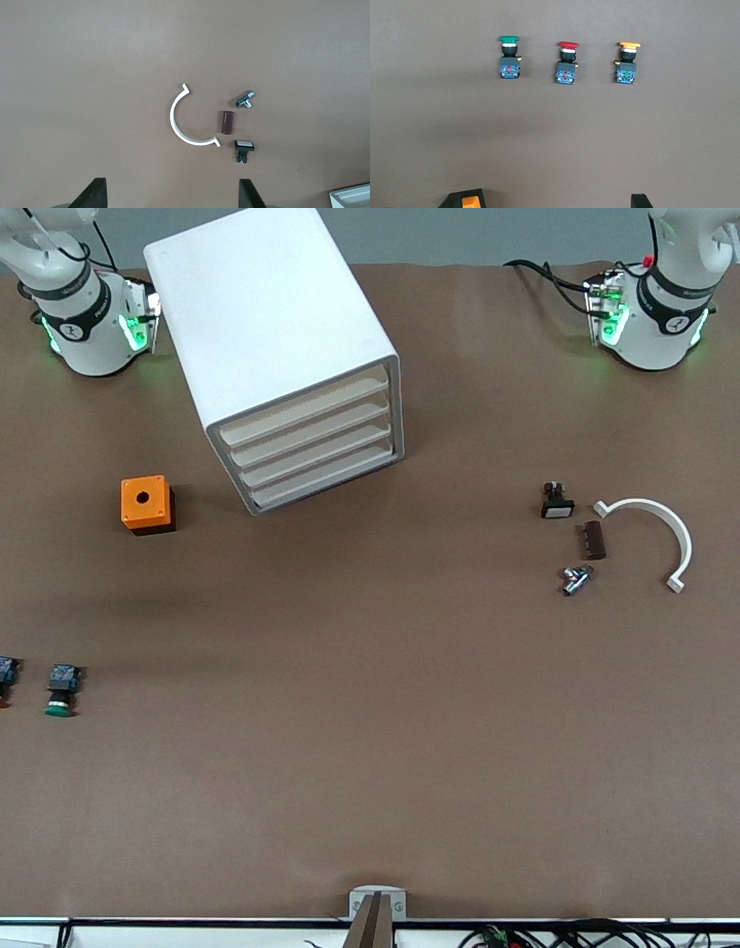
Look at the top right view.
Depth aside, aligning with the button at (x=508, y=57) needs a move of 9.0 centimeters left and 8.9 centimeters up.
Depth-wise, along the approach, the button at (x=508, y=57) lies in front of the fingers by 37.6 centimeters.
